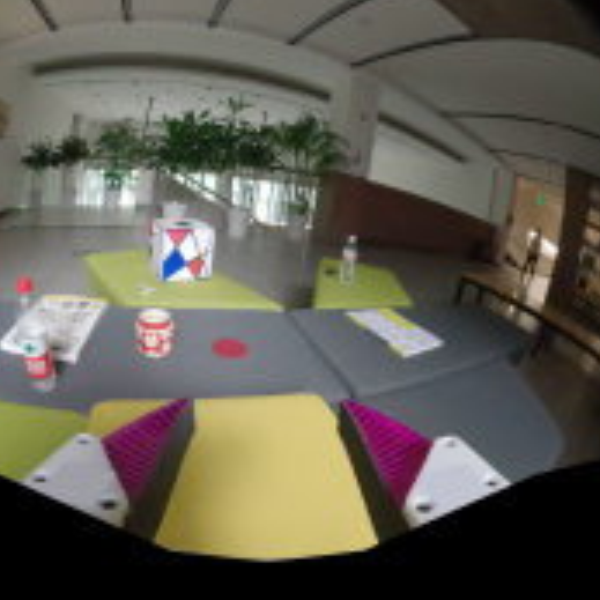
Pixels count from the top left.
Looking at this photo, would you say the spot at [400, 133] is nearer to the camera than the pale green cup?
I don't see a pale green cup.

Locate a small cup and estimate the distance from the camera (meters).
[157, 331], 0.6 metres

What's the distance to the white box from the camera position in meters? A rough figure will do. Use a full sentence.
The picture puts the white box at a depth of 1.1 metres.

